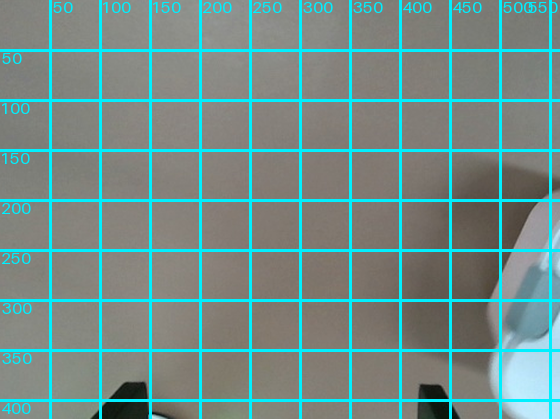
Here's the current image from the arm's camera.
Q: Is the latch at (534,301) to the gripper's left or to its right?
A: right
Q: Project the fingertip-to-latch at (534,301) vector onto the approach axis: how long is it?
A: approximately 22.2 cm
